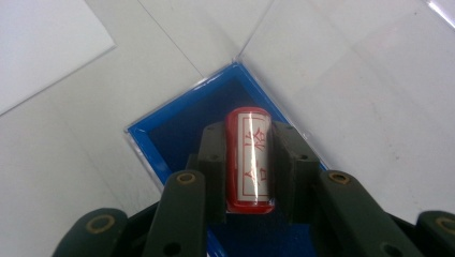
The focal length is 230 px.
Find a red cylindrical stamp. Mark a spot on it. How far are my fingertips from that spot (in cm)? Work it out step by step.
Where the fingertips would meet: at (245, 141), depth ≈ 11.2 cm
Red cylindrical stamp: at (248, 120), depth ≈ 9.3 cm
Ahead = object depth - fingertip depth = 9.3 - 11.2 = -1.9 cm
Right of the fingertips ≈ 0.0 cm
Down from the fingertips ≈ -1.0 cm
Distance = √(ahead² + right² + down²) = √((-1.9)² + 0.0² + (-1.0)²) = 2.1 cm
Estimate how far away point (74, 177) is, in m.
0.143
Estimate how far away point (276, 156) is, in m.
0.088
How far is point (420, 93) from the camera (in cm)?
17.7
